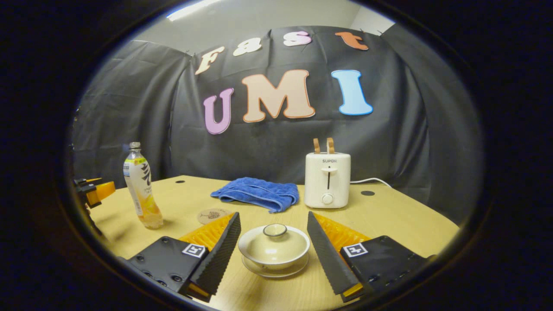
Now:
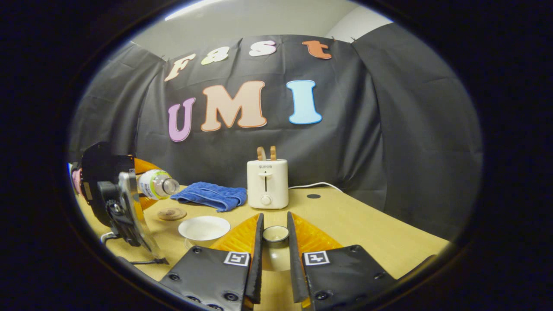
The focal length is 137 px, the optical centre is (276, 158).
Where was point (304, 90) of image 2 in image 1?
[351, 80]
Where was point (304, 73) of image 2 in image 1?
[347, 63]
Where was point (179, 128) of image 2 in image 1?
[218, 120]
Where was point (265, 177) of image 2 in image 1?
[329, 172]
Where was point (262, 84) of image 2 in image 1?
[305, 72]
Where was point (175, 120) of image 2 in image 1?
[212, 112]
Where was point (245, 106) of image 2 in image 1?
[291, 95]
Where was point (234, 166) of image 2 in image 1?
[280, 160]
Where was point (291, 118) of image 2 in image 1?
[341, 108]
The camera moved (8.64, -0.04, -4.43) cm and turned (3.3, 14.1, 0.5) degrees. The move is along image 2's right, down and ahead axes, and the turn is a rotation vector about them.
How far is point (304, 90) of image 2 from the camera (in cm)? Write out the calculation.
In image 1: (351, 80)
Lens distortion: too large to triangulate
Depth by eye: about 69.5 cm
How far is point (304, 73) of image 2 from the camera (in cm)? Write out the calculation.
In image 1: (347, 63)
Lens distortion: too large to triangulate
Depth by eye: about 69.3 cm
